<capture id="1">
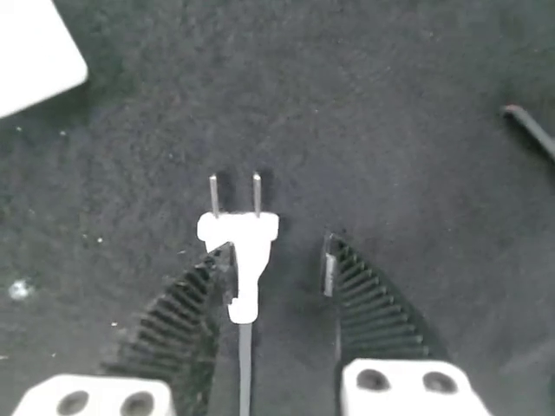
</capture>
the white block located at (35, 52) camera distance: 0.103 m
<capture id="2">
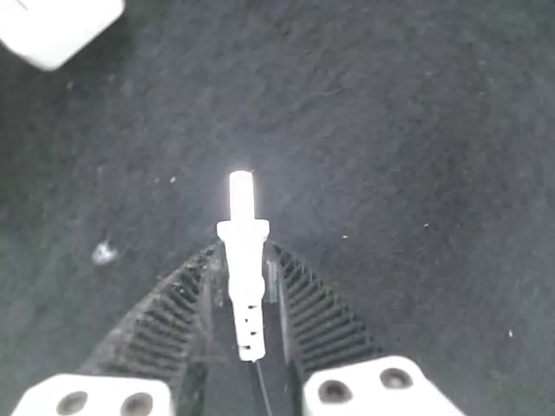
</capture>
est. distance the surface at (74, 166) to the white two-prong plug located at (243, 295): 0.062 m
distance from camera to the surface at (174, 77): 0.118 m
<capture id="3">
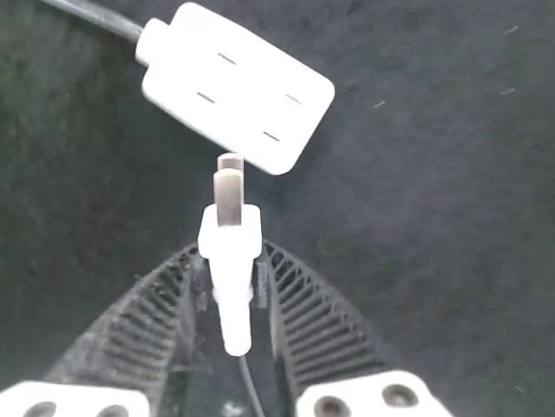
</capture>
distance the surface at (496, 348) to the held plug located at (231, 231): 0.110 m
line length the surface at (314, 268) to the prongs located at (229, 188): 0.055 m
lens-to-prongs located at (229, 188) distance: 0.109 m
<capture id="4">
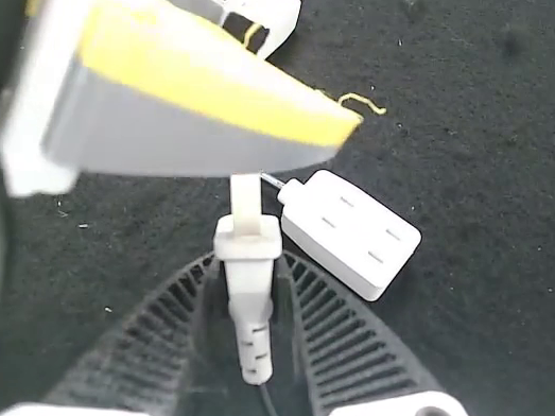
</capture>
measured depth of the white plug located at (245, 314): 0.121 m
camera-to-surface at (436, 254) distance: 0.199 m
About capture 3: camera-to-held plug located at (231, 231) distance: 0.114 m
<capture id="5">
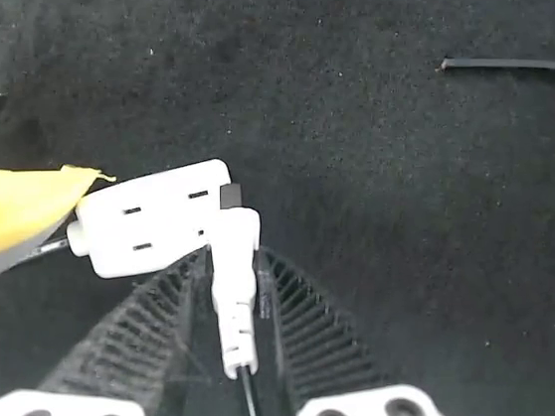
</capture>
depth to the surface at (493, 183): 0.156 m
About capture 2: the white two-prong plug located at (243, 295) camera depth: 0.116 m
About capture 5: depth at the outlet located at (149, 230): 0.145 m
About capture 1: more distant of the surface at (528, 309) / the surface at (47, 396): the surface at (528, 309)
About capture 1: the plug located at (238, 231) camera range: 0.123 m
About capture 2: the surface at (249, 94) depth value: 0.123 m
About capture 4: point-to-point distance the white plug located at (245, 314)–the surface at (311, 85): 0.146 m
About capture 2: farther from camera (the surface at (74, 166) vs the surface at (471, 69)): the surface at (471, 69)
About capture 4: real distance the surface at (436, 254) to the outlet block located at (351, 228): 0.045 m
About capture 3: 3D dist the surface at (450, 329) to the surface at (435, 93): 0.082 m
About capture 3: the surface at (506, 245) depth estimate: 0.155 m
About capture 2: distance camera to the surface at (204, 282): 0.104 m
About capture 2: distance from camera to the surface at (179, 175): 0.122 m
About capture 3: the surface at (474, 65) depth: 0.145 m
